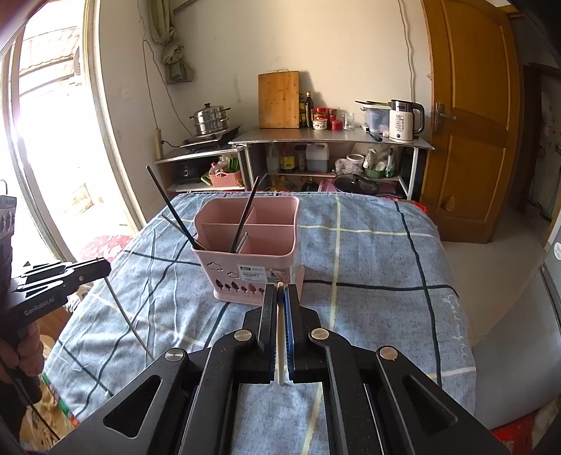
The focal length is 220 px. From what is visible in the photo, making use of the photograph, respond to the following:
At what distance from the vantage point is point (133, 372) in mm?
228

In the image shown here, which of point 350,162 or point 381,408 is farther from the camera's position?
point 350,162

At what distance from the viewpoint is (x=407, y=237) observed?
421 mm

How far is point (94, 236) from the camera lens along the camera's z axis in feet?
6.687

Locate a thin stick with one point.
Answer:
[125,318]

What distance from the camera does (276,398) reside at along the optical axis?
20.8 centimetres

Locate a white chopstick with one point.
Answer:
[281,354]

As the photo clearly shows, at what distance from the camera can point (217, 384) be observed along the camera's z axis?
5.0 cm

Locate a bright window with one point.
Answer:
(54, 140)

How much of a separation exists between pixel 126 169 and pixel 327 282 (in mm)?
1493

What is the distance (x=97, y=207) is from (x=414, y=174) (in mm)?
4260

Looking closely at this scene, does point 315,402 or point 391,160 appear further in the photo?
point 391,160

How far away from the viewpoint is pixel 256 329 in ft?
0.283

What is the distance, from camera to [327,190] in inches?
58.51

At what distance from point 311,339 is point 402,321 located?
27.4 centimetres

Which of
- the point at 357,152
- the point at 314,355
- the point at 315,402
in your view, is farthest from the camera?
the point at 357,152

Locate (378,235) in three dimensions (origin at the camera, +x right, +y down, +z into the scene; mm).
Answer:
(209, 16, 438)

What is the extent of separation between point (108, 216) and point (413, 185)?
11.283ft

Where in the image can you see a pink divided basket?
[251, 254]

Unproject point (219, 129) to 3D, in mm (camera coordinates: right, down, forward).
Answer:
(-420, -688, 1392)

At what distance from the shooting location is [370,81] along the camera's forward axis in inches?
47.45
